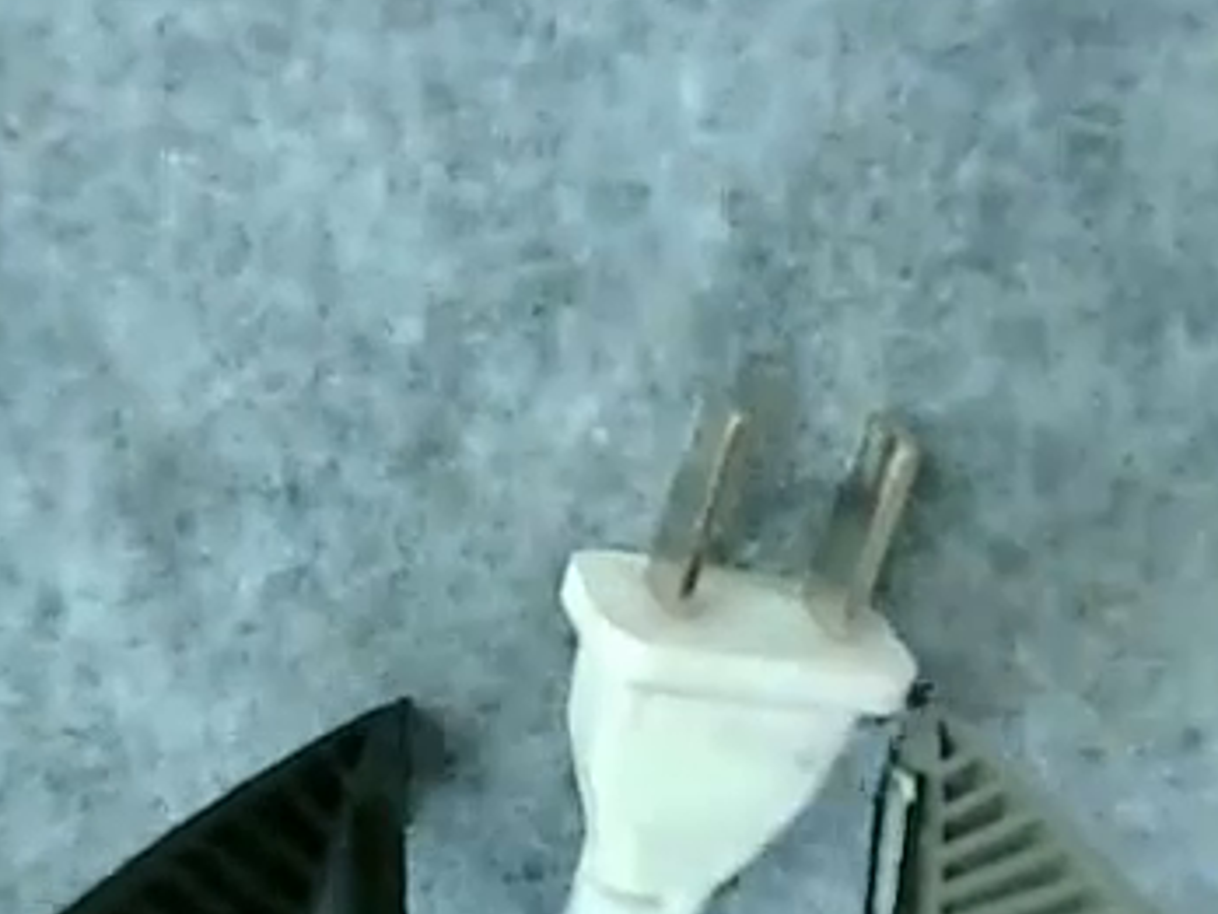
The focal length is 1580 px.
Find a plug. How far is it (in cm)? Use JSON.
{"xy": [722, 684], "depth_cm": 11.0}
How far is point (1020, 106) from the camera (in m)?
0.105
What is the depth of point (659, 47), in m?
0.099
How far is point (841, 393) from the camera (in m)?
0.114
